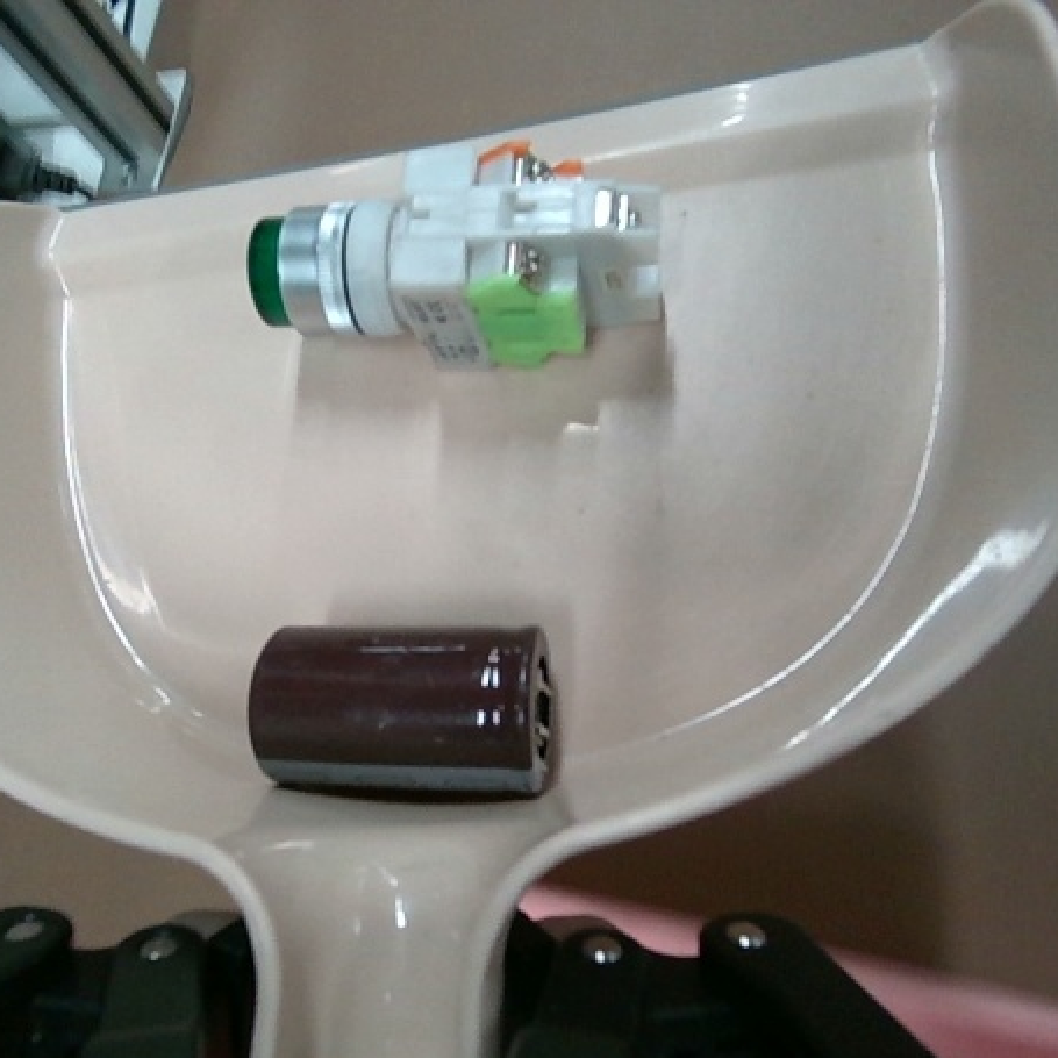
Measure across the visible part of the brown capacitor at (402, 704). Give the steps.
True span ≈ 2.5 cm
Endpoints: (402, 631), (402, 794)
Span in pixels = 794 - 631 = 163 px
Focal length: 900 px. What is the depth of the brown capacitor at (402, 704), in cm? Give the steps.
Distance = focal length × true span / span in pixels = 900 × 2.5 / 163 = 13.8 cm
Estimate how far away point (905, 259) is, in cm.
15.5
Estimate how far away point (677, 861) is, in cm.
34.5
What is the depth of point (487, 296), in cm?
15.2
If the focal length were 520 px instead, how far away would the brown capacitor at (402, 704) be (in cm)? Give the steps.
Distance = focal length × true span / span in pixels = 520 × 2.5 / 163 = 8.0 cm
